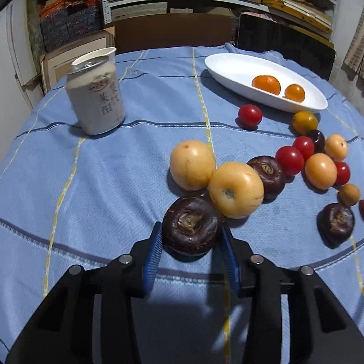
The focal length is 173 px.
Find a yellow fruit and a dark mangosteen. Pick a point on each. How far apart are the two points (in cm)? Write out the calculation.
Yellow fruit: pixel (235, 190), depth ≈ 11.5 cm
Dark mangosteen: pixel (191, 226), depth ≈ 10.9 cm
Offset in the image plane ≈ 3.8 cm
Depth offset = 11.5 - 10.9 = 0.6 cm
Straight-line distance = √(offset in the image plane² + depth offset²) = √(3.8² + 0.6²) = 3.8 cm
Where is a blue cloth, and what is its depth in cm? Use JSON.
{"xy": [109, 174], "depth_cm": 15.6}
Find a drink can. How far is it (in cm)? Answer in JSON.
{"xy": [97, 97], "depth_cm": 14.6}
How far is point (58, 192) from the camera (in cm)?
14.0
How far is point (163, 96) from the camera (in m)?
0.236
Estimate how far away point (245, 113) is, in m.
0.186
